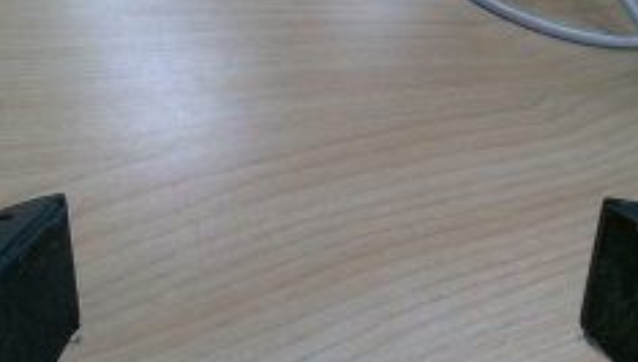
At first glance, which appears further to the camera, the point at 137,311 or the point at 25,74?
the point at 25,74

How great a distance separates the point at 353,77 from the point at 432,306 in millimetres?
111

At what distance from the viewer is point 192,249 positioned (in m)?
0.156

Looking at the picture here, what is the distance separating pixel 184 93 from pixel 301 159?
0.050 m

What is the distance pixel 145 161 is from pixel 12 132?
42 millimetres

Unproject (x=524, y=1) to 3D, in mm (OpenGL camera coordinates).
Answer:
(113, 100, -345)

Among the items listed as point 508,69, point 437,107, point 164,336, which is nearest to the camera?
point 164,336

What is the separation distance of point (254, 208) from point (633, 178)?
14.7cm

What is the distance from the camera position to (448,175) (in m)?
0.206

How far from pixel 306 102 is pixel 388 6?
0.105m

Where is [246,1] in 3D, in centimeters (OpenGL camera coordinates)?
(-3.3, 8.2, -27.2)

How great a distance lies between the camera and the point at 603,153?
23.9cm

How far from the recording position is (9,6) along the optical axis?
228 mm

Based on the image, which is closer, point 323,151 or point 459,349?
point 459,349

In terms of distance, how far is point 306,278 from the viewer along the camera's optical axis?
157 mm

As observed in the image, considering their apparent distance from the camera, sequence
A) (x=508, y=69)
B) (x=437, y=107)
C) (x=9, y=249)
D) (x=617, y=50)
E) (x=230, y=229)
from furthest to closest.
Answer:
(x=617, y=50), (x=508, y=69), (x=437, y=107), (x=230, y=229), (x=9, y=249)

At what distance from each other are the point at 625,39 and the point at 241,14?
197mm

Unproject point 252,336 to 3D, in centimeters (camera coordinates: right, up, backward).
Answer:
(-1.6, -3.7, -14.0)

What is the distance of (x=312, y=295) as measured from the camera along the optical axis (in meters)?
0.153

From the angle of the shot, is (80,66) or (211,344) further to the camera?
(80,66)

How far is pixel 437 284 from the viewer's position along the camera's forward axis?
166 mm

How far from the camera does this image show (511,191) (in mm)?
206

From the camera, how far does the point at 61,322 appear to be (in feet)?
0.293
